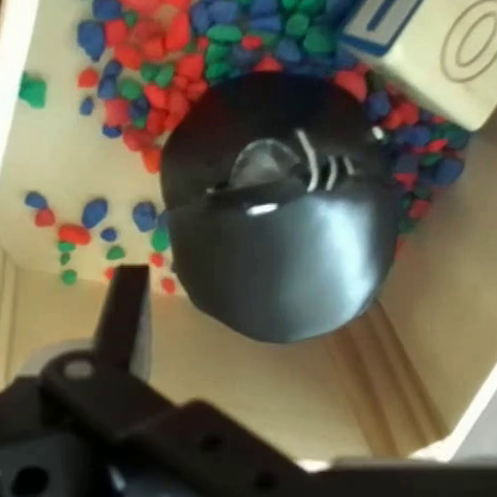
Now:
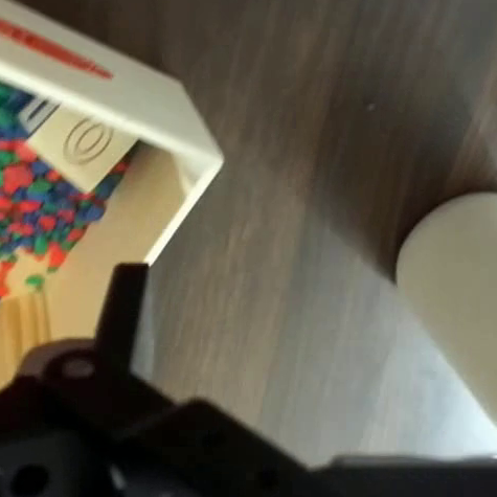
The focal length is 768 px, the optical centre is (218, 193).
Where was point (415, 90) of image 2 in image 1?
out of view
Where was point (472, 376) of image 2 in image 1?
out of view
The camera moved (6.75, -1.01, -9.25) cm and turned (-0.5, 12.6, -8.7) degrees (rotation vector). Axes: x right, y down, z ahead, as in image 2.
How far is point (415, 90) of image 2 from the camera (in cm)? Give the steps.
Same point in image 1: out of view, so can't triangulate
Estimated depth: about 34.1 cm
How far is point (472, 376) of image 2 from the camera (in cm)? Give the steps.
Same point in image 1: out of view, so can't triangulate
Estimated depth: about 34.3 cm
